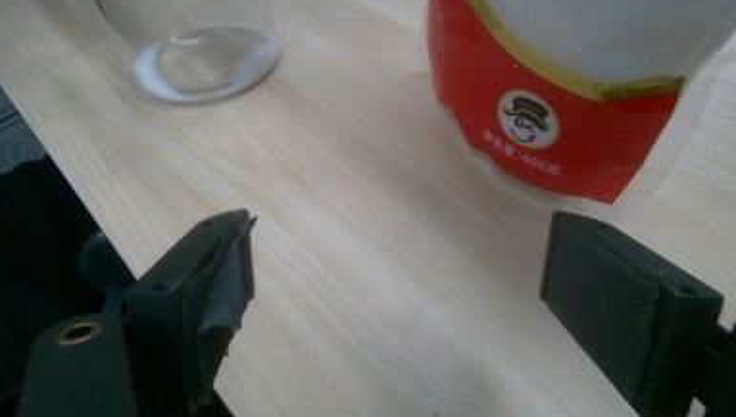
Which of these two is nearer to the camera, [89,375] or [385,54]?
[89,375]

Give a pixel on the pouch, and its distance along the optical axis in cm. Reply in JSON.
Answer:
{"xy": [567, 98], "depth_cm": 12.5}

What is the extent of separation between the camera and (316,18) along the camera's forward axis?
252 millimetres

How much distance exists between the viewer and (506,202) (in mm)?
169

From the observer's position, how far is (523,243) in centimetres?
15.8

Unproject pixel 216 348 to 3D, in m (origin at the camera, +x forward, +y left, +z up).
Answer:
(0.073, 0.027, -0.025)

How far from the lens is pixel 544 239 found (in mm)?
159

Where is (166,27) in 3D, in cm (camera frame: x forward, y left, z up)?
(18.2, 8.9, 8.0)

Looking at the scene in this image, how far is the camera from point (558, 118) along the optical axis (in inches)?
5.19

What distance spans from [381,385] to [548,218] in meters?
0.091

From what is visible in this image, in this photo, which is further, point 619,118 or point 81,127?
point 81,127

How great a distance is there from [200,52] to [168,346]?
0.168 meters

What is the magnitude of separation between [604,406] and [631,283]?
0.074 metres

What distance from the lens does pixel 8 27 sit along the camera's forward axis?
0.840 feet

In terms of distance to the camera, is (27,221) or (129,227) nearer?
(129,227)

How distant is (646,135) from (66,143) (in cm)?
23.7

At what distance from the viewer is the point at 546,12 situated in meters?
0.115

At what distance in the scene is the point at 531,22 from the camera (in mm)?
120
